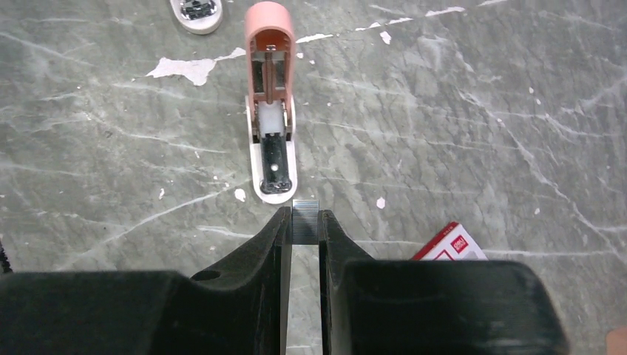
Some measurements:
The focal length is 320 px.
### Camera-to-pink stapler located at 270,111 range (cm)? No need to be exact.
18

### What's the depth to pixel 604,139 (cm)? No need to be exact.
26

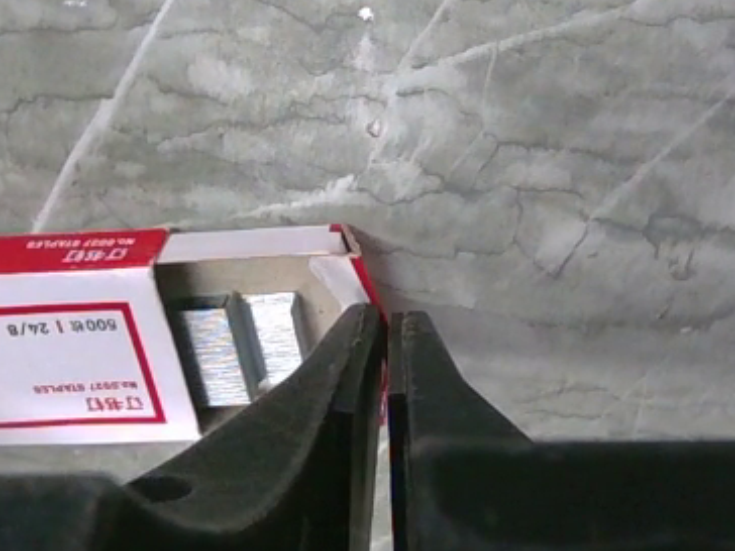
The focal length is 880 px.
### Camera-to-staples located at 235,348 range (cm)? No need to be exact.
15

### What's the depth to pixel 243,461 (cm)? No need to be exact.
8

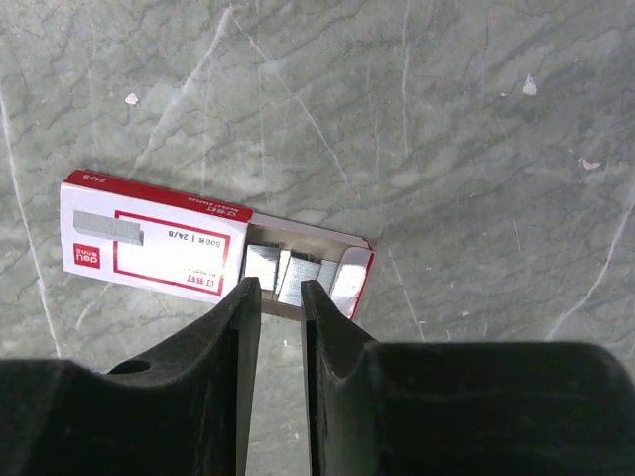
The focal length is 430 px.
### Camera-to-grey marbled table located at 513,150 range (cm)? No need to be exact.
15

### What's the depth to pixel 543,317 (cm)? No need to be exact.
18

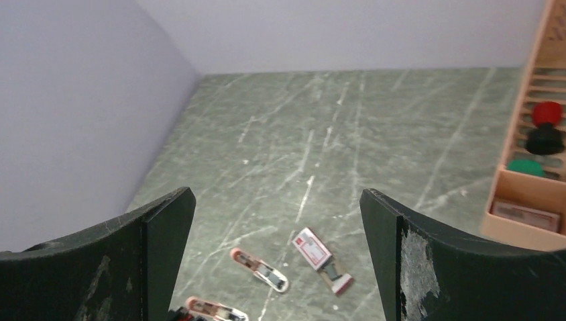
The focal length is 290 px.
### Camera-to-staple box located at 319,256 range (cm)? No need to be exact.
49

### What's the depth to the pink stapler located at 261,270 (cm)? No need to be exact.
51

